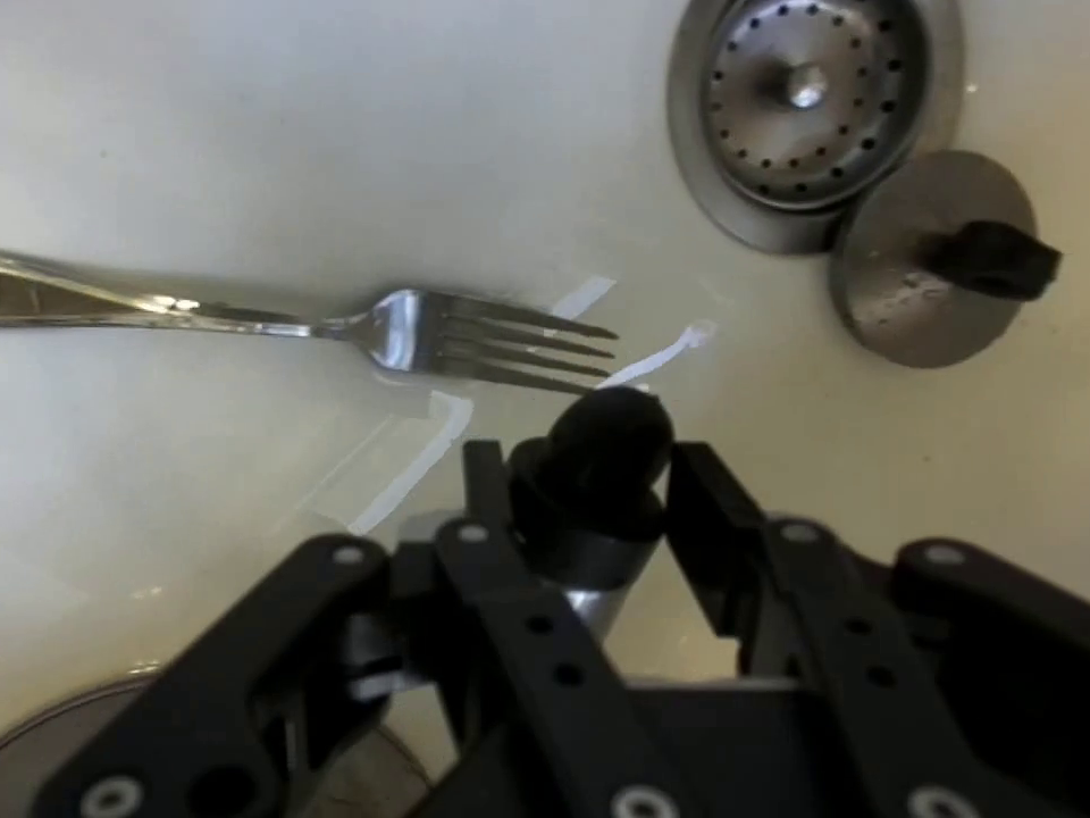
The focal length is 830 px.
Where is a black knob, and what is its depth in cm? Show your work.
Location: (998, 261)
Endpoints: (978, 293), (1011, 226)
Size in the image = sqrt((1011 - 978)**2 + (293 - 226)**2) = 75 px
Real size ~ 2.2 cm
Depth = focal length * real size / size in the image = 830 * 2.2 / 75 = 24.3 cm
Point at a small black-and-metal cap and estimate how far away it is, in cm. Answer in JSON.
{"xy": [590, 524], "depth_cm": 16.0}
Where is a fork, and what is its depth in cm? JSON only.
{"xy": [210, 318], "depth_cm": 24.4}
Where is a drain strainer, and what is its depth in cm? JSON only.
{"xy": [806, 103], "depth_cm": 27.8}
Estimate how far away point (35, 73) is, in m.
0.217
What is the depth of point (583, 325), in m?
0.264
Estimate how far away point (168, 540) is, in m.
0.262
